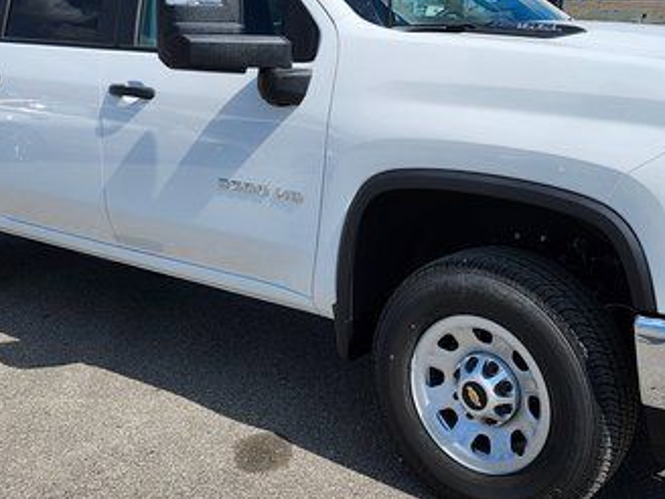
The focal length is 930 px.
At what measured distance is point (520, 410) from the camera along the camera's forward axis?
290cm

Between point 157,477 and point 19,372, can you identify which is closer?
point 157,477

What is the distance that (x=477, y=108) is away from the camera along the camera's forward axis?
275 centimetres

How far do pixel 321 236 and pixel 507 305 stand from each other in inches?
29.0

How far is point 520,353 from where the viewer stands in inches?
111

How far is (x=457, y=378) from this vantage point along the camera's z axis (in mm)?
3005

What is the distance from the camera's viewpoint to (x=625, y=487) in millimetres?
3234

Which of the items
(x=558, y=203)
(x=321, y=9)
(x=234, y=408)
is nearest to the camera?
(x=558, y=203)

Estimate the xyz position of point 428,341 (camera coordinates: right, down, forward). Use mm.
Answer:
(314, 298, 3011)

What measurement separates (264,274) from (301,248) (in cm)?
25

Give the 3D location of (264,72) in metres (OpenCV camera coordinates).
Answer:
(-0.23, -0.61, 3.16)

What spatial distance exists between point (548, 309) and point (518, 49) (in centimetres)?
77

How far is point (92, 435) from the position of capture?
11.9 ft

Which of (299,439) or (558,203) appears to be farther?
(299,439)

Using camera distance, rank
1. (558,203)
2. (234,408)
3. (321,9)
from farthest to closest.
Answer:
1. (234,408)
2. (321,9)
3. (558,203)

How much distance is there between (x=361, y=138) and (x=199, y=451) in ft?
4.44

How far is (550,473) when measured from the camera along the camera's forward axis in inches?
110

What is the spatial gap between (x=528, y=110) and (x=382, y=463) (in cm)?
146

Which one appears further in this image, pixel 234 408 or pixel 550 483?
pixel 234 408

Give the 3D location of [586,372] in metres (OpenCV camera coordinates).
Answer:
(0.74, 0.35, 2.68)

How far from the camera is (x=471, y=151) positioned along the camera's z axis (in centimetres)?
275

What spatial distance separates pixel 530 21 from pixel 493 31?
2.51 ft

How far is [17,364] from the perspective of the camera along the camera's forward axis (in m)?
4.35
